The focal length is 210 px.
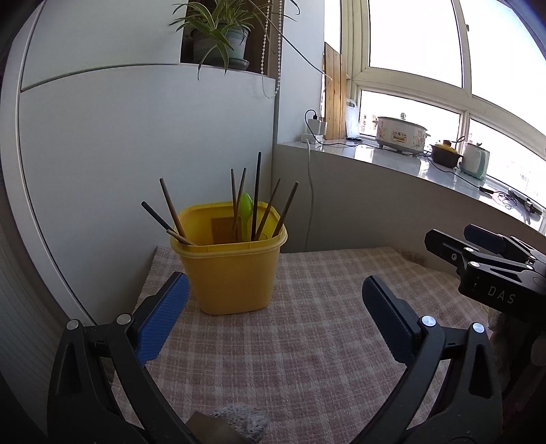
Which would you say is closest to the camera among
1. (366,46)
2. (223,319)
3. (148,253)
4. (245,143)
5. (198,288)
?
(198,288)

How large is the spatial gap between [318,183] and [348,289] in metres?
0.311

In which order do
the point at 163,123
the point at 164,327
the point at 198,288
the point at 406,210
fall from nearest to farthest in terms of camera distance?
the point at 164,327 < the point at 198,288 < the point at 163,123 < the point at 406,210

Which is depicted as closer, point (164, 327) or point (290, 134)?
point (164, 327)

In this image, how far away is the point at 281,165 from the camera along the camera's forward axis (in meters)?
0.622

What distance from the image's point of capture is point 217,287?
24.9 centimetres

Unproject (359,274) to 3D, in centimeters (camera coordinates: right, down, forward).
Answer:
(17.4, 11.9, 38.3)

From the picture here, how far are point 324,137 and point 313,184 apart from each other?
351 mm

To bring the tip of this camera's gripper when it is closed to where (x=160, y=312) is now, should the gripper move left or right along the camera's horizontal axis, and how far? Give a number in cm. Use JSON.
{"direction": "left", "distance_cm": 4.7}

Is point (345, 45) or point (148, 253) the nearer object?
point (148, 253)

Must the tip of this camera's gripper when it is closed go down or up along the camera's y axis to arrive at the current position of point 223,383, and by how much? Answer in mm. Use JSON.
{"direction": "down", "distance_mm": 169}

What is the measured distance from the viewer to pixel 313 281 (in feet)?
1.204

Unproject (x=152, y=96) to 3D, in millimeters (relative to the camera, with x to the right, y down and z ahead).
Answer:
(-210, -207, 280)

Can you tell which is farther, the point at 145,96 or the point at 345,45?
the point at 345,45

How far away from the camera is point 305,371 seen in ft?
0.694

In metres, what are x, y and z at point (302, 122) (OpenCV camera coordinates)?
(0.106, -0.322, 0.681)

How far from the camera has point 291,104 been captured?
1.961 feet

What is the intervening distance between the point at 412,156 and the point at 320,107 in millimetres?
475

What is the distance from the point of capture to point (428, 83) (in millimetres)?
729

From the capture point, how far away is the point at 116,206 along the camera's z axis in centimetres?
29.7

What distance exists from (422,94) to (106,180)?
4.396 ft

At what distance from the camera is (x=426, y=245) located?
5.67 inches

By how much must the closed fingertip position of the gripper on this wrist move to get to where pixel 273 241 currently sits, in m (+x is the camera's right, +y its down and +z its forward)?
(0.001, -0.005, 0.109)

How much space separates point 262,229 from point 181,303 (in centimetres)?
24.0

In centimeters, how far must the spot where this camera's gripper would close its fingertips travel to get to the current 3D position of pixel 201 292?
17.0

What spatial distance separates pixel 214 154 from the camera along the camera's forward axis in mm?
449

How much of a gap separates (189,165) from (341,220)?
0.413 meters
